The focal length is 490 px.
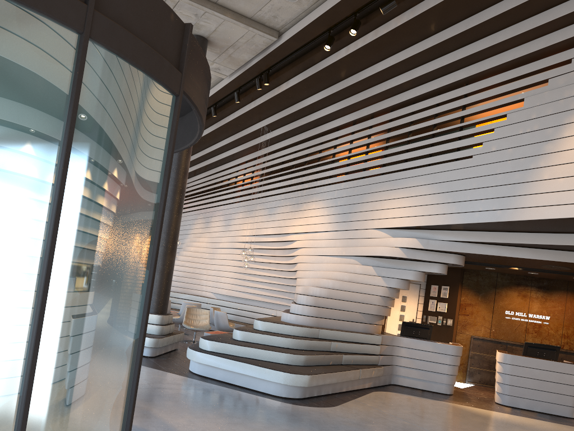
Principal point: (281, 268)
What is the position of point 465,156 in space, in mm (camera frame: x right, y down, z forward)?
(2915, -1781, 7817)

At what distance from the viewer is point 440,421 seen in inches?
266

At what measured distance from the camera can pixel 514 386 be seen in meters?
8.68

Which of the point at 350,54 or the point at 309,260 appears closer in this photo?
the point at 350,54

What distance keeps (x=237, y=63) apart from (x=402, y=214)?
474 cm

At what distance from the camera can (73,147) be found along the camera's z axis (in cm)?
205

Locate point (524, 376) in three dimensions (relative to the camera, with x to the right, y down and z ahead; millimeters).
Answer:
(4241, 1878, 8620)

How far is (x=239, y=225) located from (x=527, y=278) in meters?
7.89

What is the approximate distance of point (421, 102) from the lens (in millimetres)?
8906

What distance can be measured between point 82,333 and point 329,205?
9054 millimetres

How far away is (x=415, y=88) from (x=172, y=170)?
4655mm

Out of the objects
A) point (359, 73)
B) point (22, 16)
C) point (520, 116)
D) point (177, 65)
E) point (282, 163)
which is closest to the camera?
point (22, 16)

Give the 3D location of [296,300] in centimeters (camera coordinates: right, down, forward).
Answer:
(29, 61, 957)

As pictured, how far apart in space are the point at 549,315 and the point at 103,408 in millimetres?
10624

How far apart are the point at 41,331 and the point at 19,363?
14cm

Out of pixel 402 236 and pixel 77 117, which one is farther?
pixel 402 236

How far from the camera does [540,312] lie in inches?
421

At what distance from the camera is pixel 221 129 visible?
14.2m

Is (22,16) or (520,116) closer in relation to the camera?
(22,16)

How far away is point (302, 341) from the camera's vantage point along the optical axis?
797cm

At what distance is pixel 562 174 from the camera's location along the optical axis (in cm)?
641

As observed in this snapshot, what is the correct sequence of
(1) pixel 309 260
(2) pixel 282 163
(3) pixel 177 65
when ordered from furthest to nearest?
(2) pixel 282 163 → (1) pixel 309 260 → (3) pixel 177 65

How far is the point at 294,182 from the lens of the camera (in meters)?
12.3
